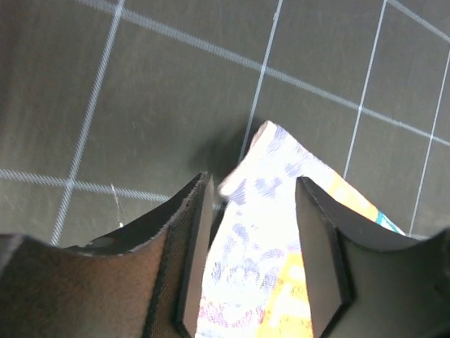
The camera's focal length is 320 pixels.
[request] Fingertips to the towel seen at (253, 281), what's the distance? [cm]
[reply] approx 11.9 centimeters
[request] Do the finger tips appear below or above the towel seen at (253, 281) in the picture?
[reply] above
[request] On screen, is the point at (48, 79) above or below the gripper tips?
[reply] above
